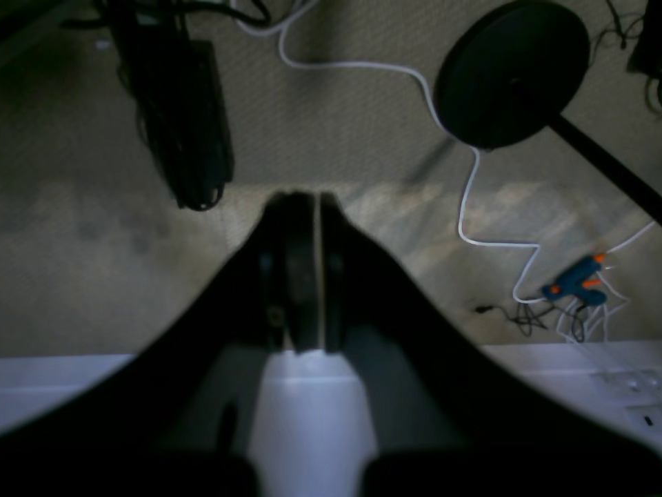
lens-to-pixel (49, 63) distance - 49.6 centimeters
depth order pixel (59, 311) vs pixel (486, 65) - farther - pixel (59, 311)
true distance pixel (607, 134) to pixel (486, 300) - 49.5 centimeters
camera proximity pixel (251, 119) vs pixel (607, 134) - pixel (251, 119)
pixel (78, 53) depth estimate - 49.2 centimeters
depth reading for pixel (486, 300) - 103.9 centimeters
